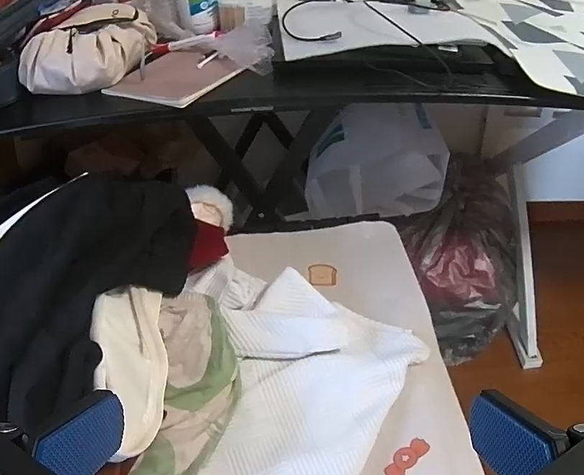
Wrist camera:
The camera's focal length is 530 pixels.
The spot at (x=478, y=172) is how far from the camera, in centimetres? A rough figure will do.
Depth: 139 cm.
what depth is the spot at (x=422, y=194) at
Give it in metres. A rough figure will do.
It's about 1.21 m away.
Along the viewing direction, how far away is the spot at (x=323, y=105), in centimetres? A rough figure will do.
Depth: 79 cm.
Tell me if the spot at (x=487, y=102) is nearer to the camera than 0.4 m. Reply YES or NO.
NO
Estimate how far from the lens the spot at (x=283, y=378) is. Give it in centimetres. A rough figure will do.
It's about 62 cm away.
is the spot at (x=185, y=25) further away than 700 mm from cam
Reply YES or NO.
YES
